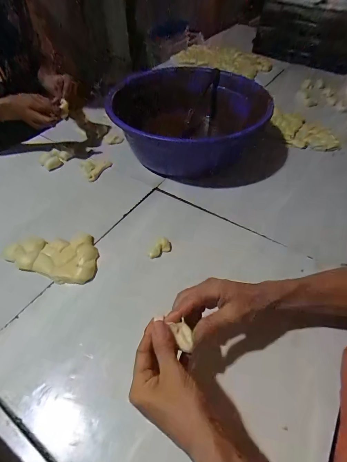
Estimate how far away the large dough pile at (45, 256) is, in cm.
53.0
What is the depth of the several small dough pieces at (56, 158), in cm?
73.2
